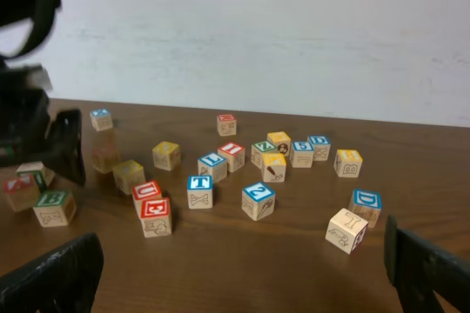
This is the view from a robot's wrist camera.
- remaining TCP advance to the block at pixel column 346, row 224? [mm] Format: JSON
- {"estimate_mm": 170}
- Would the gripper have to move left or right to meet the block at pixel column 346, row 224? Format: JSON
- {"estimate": "right"}
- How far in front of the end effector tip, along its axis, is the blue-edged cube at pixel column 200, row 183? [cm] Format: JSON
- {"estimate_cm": 23.0}
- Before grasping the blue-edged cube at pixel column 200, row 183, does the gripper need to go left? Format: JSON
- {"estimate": true}
